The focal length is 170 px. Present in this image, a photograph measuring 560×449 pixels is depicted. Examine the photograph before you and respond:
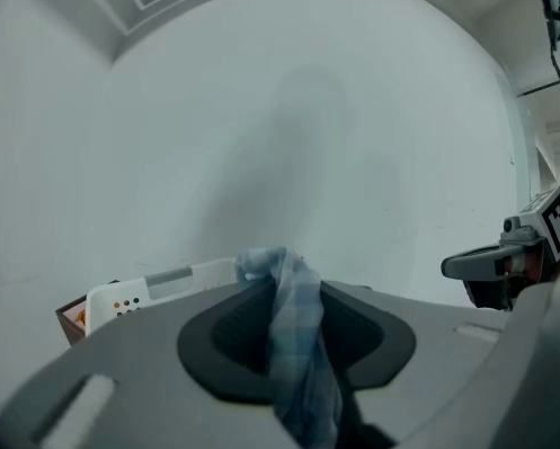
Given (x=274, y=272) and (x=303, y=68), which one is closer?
(x=274, y=272)

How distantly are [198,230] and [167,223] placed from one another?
0.326ft

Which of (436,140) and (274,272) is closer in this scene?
(274,272)

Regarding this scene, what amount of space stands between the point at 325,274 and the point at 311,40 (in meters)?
0.788

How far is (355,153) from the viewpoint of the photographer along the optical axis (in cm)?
44.7

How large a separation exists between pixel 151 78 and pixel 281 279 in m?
0.715

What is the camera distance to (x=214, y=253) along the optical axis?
0.468 meters

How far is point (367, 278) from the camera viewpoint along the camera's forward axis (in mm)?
515

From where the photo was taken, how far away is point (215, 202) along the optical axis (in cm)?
44.8

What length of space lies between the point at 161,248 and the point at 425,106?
105.4 centimetres

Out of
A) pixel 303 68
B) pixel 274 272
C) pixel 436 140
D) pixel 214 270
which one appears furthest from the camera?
pixel 436 140

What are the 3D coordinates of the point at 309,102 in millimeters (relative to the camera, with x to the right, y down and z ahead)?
(83, -357, 414)

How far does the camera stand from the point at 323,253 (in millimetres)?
490

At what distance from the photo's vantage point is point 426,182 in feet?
1.561

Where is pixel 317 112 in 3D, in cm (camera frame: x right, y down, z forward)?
(10.6, -32.6, 42.1)

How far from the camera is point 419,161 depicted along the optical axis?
46.2 centimetres

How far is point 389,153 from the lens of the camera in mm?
452
